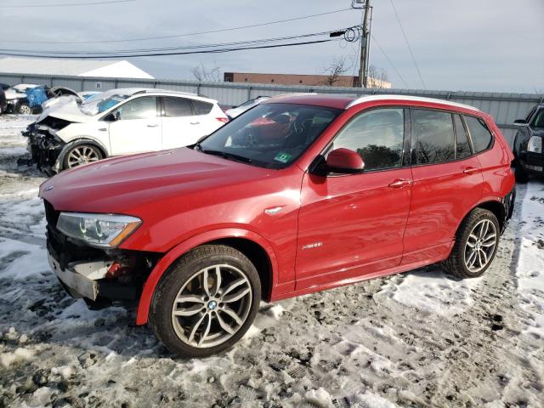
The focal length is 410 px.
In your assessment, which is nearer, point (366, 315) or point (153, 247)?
point (153, 247)

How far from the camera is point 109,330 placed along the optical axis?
312 centimetres

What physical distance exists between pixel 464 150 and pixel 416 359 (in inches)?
86.2

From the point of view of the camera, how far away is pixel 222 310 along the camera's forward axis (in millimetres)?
2885

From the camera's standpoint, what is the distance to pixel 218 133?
4133 mm

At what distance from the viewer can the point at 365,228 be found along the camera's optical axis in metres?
3.35

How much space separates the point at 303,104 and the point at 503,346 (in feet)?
8.47

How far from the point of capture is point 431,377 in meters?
2.81

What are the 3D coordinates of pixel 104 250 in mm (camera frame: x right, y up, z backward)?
(-1040, -287, -2568)

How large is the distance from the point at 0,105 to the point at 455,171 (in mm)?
19999

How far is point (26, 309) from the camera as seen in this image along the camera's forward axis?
3.30 metres

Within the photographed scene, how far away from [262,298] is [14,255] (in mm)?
2799

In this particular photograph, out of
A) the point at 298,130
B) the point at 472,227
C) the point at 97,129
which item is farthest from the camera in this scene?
the point at 97,129

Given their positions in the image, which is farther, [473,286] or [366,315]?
[473,286]

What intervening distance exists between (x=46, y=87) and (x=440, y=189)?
74.9 feet

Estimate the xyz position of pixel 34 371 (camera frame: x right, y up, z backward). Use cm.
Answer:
(-151, -107, -264)

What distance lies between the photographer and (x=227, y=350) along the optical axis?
2.97m

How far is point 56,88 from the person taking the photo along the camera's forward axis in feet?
67.3

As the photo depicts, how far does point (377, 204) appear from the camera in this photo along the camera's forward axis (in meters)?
3.38

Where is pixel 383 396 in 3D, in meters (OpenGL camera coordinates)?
(0.70, -1.21, -2.60)

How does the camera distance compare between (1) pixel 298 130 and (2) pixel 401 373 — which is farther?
(1) pixel 298 130

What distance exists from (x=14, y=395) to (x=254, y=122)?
2.74 metres

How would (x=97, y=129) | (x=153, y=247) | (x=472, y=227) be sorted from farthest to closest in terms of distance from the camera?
(x=97, y=129)
(x=472, y=227)
(x=153, y=247)
